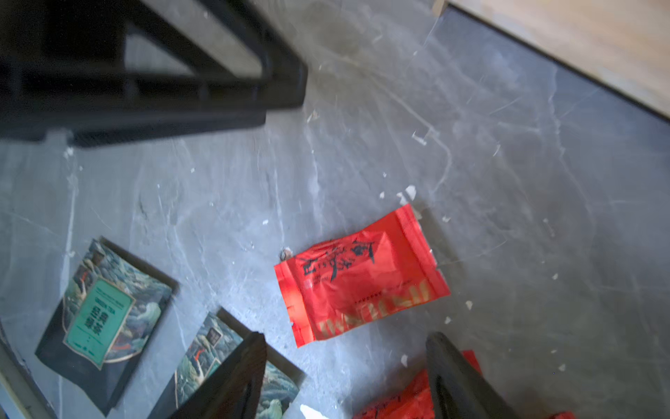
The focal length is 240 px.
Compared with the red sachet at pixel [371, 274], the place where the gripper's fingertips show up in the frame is lower.
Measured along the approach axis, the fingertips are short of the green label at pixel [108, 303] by 63 millimetres.
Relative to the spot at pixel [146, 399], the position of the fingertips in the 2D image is higher.
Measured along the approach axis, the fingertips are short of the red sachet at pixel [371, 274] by 53 millimetres.
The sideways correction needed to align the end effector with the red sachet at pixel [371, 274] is 17 millimetres to the right.
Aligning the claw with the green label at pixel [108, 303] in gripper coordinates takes 174 millimetres to the left and 46 millimetres down.
